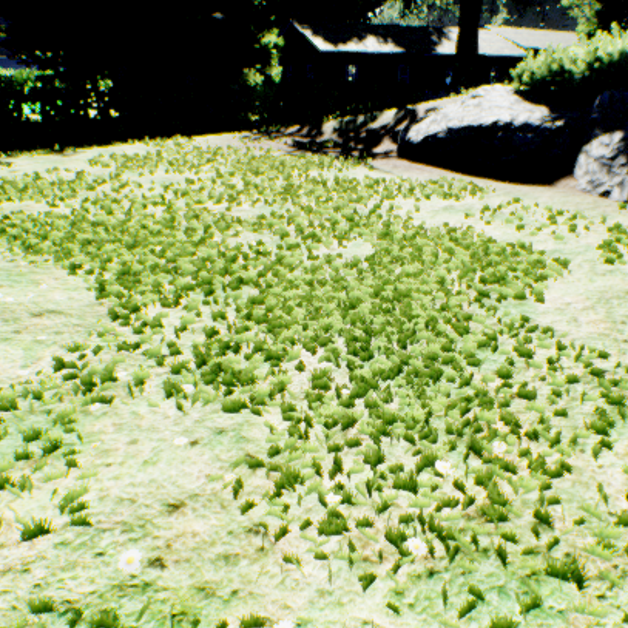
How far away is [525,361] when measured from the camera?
3.13m

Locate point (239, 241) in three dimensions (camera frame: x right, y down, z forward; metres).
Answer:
(-0.79, -0.79, 5.75)

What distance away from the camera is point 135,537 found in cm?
207

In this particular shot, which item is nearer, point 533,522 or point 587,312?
point 533,522

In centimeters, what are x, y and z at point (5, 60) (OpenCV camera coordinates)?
(-4235, -3490, 7811)

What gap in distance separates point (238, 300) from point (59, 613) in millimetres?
2761

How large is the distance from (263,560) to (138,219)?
5325 millimetres

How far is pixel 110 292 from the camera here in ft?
14.3

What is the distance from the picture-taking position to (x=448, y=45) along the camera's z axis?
147 feet

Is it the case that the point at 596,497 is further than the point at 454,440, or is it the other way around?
the point at 454,440

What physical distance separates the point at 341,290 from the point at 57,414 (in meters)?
2.28

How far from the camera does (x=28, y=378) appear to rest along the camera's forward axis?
3.29 metres

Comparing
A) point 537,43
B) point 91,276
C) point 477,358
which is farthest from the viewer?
point 537,43

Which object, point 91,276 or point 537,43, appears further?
point 537,43

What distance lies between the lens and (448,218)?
6.40 metres

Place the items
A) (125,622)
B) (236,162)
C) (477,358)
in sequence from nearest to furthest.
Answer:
(125,622) < (477,358) < (236,162)

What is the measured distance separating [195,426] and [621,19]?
7496cm

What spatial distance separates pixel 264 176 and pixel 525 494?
312 inches

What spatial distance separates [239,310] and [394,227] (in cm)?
256

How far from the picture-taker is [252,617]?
5.46 feet

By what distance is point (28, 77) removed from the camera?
53617 mm

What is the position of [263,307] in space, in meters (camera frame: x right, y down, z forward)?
(-0.39, -0.04, 4.12)

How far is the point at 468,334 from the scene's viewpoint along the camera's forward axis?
3525 mm
